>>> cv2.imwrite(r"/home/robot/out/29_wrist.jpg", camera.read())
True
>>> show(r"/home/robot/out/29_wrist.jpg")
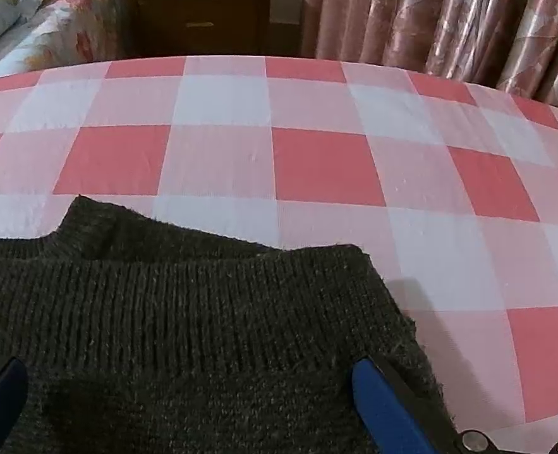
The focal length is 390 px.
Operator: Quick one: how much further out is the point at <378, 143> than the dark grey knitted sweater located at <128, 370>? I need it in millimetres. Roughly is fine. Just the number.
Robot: 108
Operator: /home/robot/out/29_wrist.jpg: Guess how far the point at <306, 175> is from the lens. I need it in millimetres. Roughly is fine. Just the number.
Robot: 195
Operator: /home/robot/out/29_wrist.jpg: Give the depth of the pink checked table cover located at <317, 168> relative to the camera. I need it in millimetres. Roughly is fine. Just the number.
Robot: 199
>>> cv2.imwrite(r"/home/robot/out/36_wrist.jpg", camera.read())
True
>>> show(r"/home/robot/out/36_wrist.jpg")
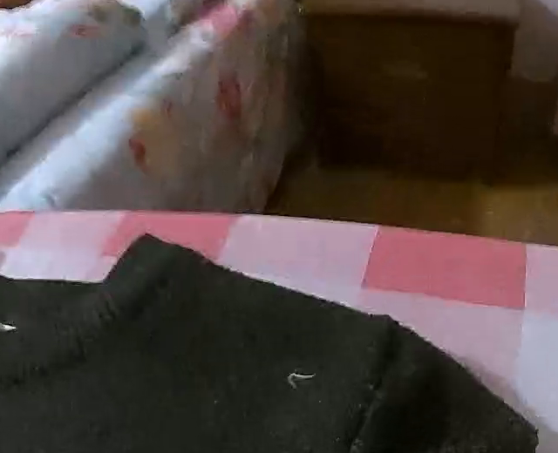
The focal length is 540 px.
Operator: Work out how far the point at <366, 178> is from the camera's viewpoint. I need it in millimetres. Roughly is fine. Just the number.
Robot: 1229
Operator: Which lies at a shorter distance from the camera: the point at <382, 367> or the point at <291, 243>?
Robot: point at <382, 367>
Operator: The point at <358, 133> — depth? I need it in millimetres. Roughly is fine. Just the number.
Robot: 1260
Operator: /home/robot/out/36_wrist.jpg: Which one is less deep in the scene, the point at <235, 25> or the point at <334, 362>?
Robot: point at <334, 362>
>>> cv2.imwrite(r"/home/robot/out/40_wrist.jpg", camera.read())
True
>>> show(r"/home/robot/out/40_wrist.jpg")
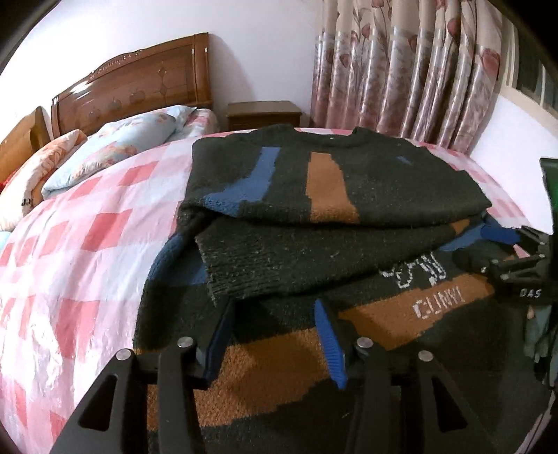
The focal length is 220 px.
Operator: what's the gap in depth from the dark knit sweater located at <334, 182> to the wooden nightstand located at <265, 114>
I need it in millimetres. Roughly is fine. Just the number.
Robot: 938
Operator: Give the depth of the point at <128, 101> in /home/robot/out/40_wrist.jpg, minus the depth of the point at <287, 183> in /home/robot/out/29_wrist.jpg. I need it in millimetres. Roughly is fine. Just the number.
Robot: 794
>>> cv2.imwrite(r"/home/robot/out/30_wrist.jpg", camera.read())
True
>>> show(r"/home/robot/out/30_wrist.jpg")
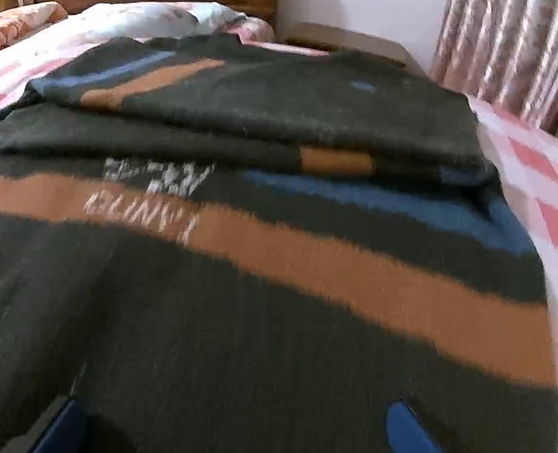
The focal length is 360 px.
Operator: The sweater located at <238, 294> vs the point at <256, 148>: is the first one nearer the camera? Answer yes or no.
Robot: Yes
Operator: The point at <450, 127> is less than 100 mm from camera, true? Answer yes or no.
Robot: No
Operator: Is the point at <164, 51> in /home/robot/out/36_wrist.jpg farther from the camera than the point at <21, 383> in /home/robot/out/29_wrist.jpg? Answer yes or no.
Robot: Yes
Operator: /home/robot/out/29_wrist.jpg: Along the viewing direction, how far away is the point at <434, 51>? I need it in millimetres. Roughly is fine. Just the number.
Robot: 491
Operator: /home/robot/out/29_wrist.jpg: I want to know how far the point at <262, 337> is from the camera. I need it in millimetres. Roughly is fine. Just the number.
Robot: 124
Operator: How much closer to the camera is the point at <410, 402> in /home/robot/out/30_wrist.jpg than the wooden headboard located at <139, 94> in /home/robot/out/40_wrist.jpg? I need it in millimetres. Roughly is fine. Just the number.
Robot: 886
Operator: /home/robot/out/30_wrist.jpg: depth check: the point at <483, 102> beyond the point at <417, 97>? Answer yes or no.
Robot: Yes
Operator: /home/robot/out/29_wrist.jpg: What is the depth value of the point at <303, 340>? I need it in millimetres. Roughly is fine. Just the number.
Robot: 125
